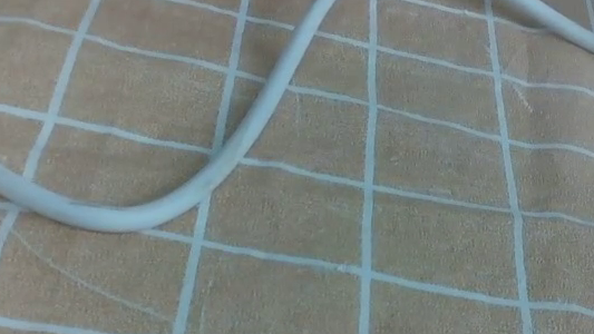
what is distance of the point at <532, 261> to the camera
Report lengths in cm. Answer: 30.7
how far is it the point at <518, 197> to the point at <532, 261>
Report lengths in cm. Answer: 3.0
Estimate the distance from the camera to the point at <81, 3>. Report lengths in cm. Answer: 34.1
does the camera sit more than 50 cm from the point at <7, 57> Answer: No.
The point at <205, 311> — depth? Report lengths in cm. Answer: 25.8
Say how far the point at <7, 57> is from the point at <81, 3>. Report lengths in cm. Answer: 3.9
